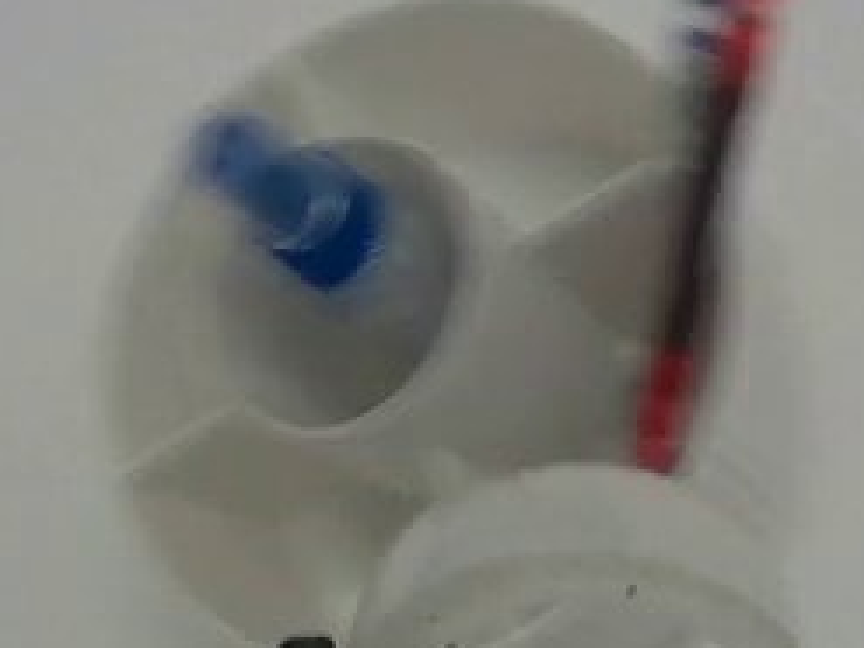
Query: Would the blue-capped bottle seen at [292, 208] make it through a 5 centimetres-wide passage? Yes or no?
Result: Yes
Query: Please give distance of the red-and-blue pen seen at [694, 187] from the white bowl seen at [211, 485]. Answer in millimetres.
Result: Close to 122 millimetres.
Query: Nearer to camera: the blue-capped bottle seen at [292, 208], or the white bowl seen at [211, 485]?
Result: Closer: the blue-capped bottle
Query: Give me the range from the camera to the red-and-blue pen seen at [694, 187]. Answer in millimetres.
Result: About 257 millimetres from the camera.
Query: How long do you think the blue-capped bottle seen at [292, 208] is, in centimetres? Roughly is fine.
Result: Roughly 5 centimetres at its longest.
